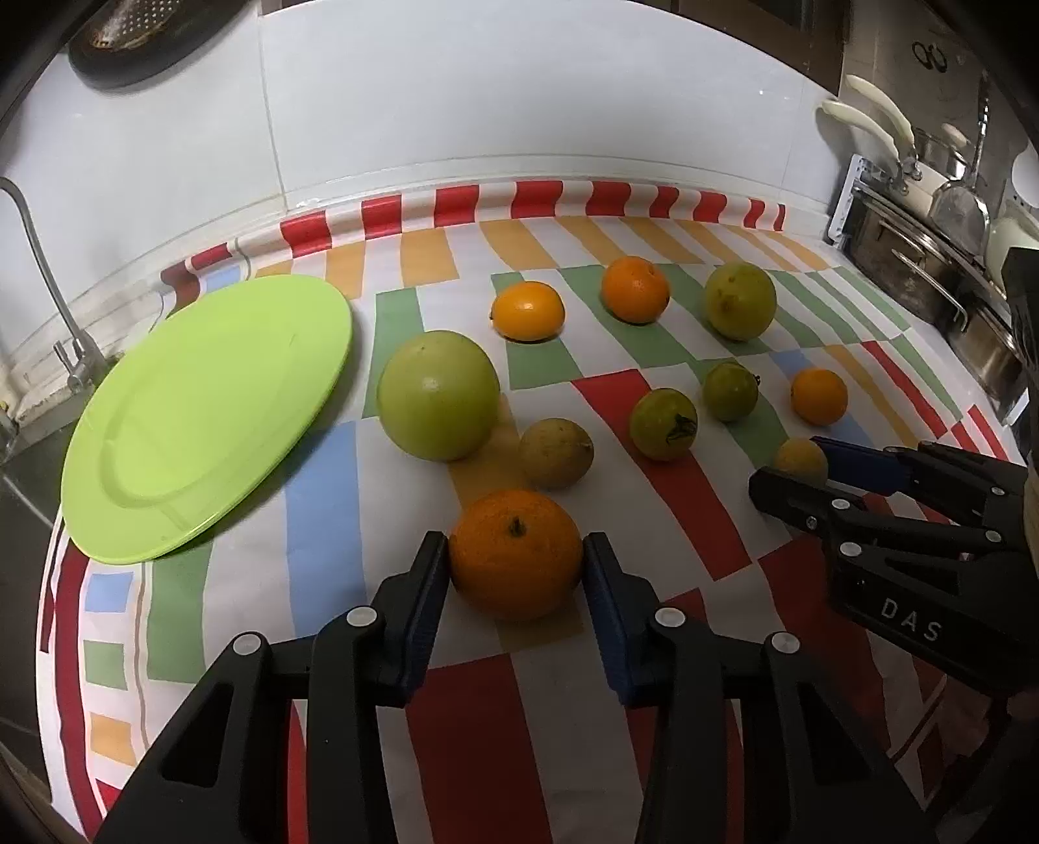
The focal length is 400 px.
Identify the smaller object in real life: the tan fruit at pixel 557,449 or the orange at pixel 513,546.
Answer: the tan fruit
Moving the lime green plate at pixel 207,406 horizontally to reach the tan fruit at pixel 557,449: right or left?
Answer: right
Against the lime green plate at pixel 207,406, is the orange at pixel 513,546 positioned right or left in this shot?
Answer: right
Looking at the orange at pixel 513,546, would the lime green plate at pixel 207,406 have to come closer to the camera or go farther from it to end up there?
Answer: closer
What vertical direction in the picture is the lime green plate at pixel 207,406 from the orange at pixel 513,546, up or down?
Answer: up
